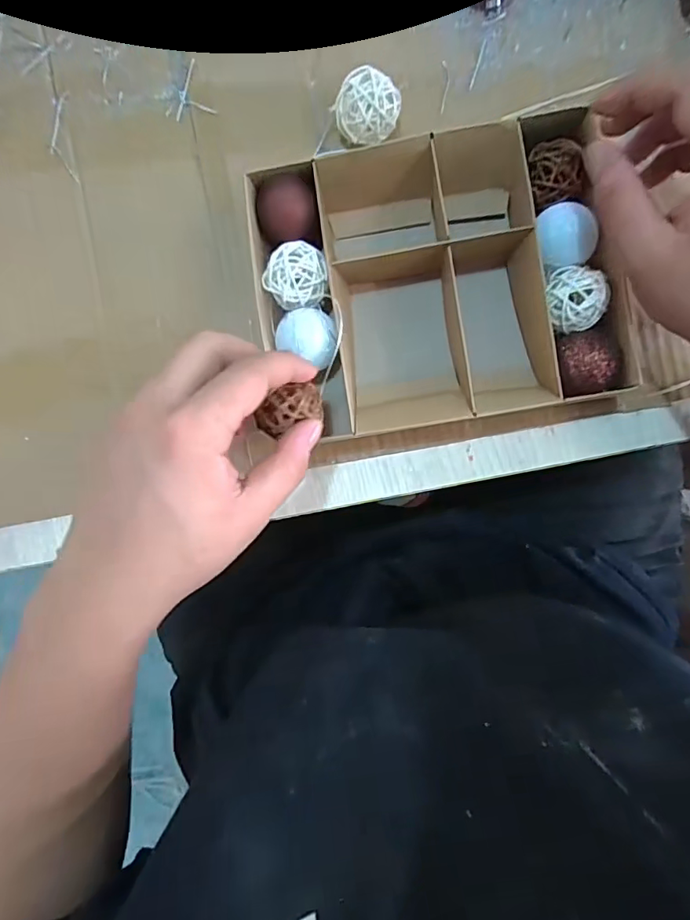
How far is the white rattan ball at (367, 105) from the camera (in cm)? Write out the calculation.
Opposite edges: (367, 65), (367, 146)
Physical size ≈ 5.0 cm
Apparent size = 146 − 65 = 81 px
Focal length ≈ 520 px
Depth = focal length × physical size / apparent size = 520 × 5.0 / 81 = 32.1 cm
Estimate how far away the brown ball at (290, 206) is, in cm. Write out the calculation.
Opposite edges: (277, 174), (276, 246)
Physical size ≈ 4.6 cm
Apparent size = √((277 − 276)² + (246 − 174)²) = 72 px
Depth = focal length × physical size / apparent size = 520 × 4.6 / 72 = 33.2 cm
